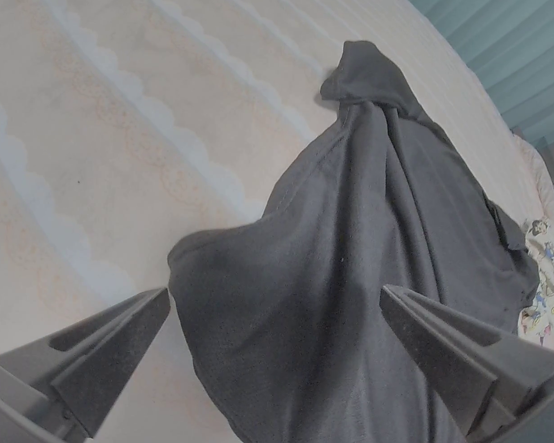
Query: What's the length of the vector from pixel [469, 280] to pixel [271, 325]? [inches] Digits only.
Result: 9.7
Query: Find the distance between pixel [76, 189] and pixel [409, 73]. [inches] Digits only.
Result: 17.3
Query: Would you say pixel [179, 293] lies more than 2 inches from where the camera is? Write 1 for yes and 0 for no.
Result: 1
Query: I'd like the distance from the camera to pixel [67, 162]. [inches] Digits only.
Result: 3.5
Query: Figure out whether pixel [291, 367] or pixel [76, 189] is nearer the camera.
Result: pixel [76, 189]
